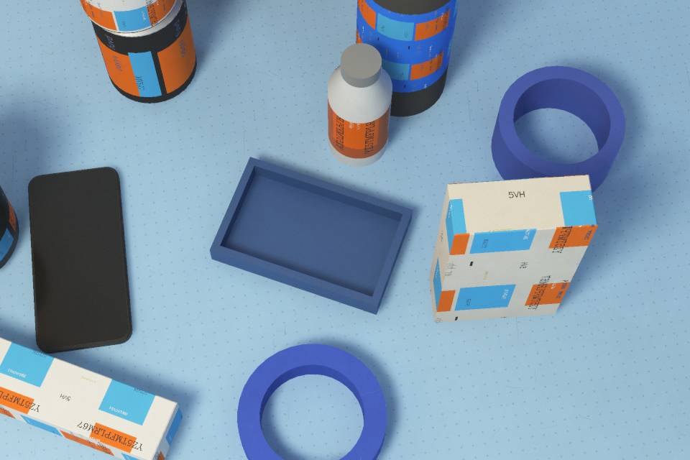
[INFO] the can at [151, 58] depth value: 95.5 centimeters
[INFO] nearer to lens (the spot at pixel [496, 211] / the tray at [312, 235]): the spot at pixel [496, 211]
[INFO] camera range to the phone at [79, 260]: 95.6 centimeters
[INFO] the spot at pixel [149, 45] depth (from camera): 93.8 centimeters
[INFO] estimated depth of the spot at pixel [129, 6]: 88.4 centimeters
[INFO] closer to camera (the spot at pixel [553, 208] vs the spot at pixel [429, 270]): the spot at pixel [553, 208]
